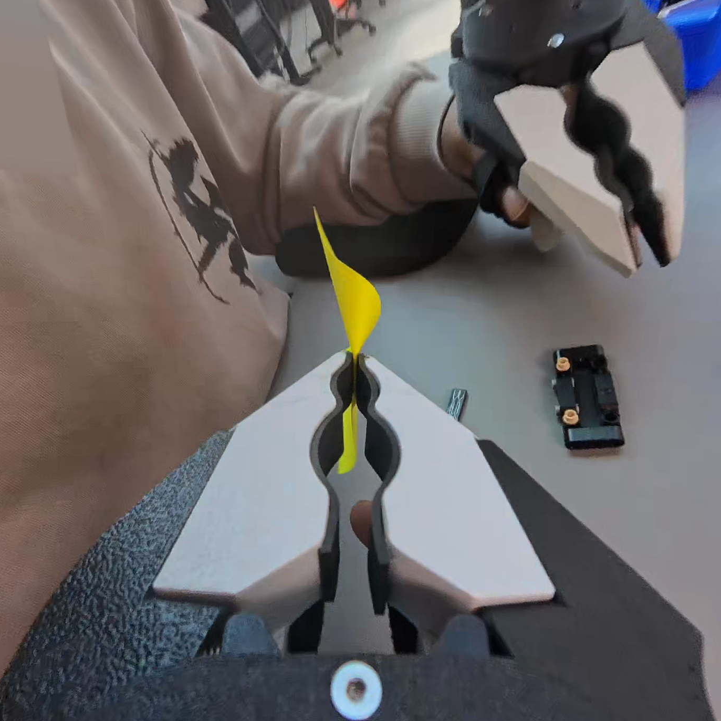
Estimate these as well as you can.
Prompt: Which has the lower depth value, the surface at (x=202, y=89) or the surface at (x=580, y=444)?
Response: surface at (x=580, y=444)

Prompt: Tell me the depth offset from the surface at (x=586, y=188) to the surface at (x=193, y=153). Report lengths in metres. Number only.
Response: 0.151

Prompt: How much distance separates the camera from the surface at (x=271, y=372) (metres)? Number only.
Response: 0.311

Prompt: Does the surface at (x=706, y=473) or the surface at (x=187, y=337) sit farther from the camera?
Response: surface at (x=187, y=337)

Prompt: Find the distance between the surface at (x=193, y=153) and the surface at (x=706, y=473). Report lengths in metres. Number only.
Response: 0.363

